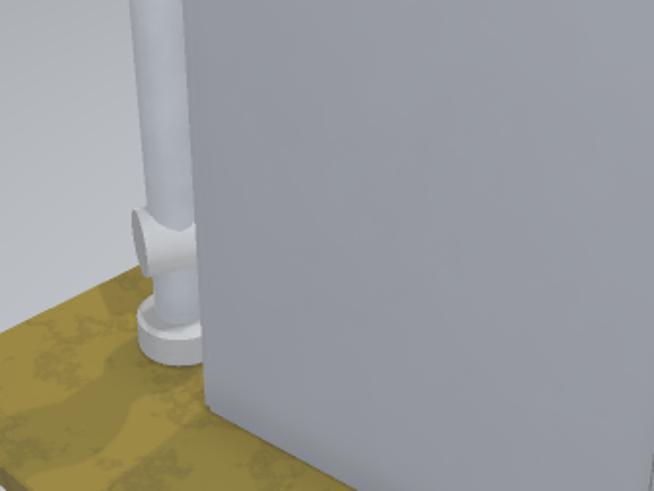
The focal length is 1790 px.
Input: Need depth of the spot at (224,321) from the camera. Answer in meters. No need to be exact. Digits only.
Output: 1.4
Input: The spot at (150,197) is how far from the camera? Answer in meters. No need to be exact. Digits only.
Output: 1.4
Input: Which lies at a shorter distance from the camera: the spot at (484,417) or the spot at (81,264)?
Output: spot at (484,417)
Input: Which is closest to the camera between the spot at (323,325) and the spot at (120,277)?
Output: spot at (323,325)
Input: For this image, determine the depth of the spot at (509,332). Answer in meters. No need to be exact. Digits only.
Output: 1.2
